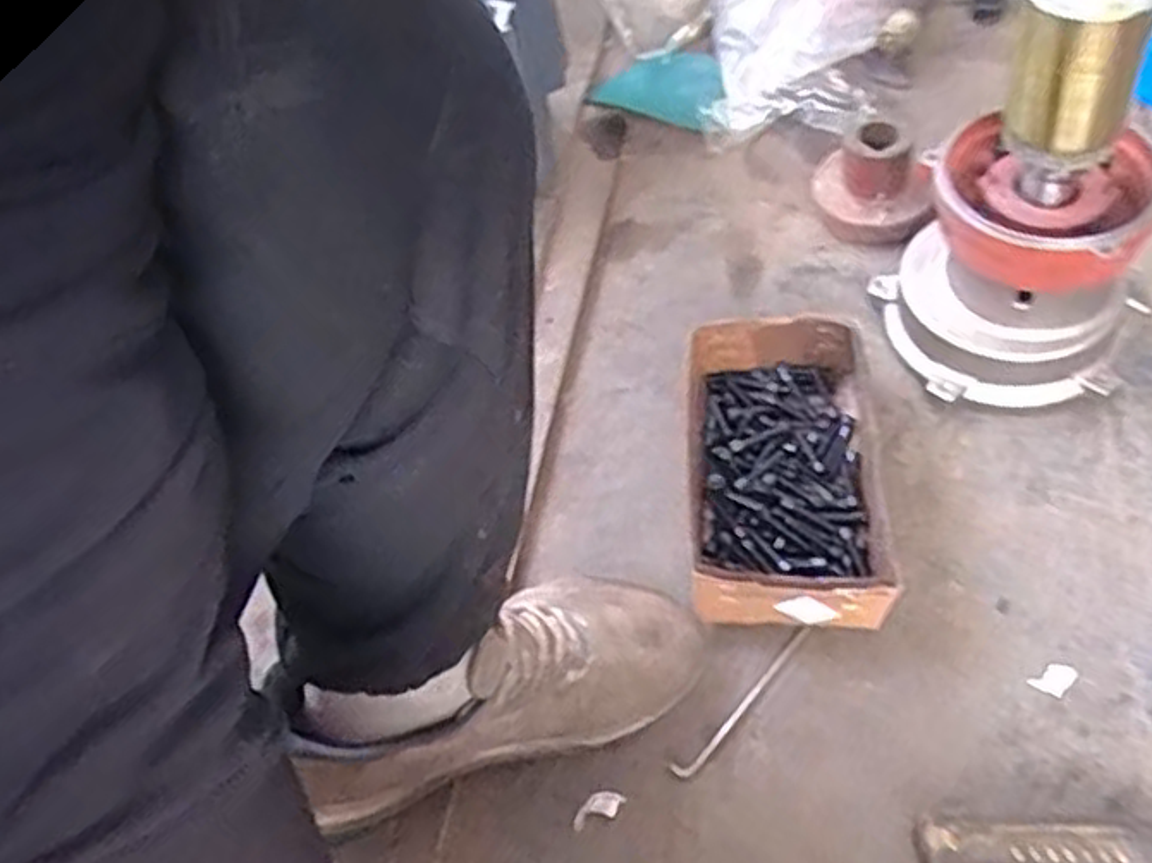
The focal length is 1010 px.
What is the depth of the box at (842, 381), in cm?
77.1
